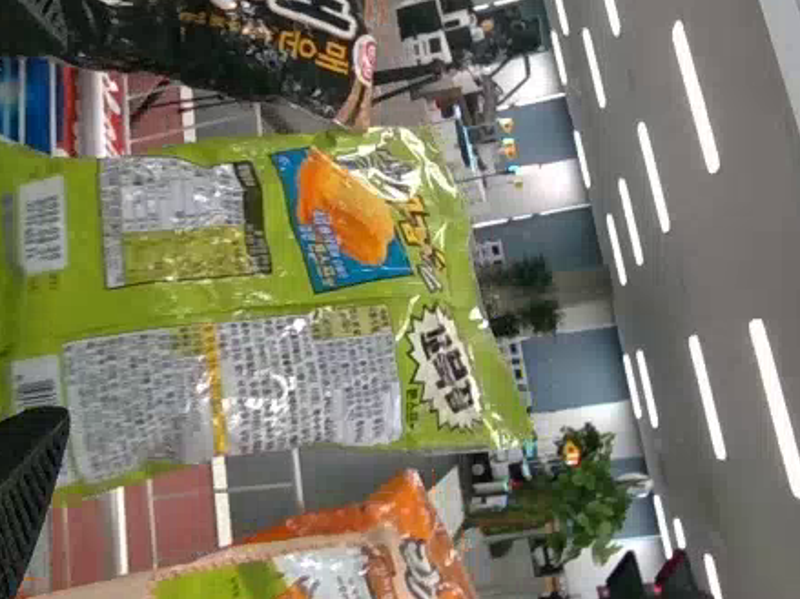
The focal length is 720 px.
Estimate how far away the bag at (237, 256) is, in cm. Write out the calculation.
Real size ≈ 13.3 cm
Edge pixels: (236, 141), (240, 454)
Size in the image = sqrt((240 - 236)^2 + (454 - 141)^2) = 313 px
Distance = focal length * real size / size in the image = 720 * 13.3 / 313 = 30.6 cm
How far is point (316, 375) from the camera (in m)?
0.28
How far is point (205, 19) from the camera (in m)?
0.32
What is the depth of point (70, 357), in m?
0.27
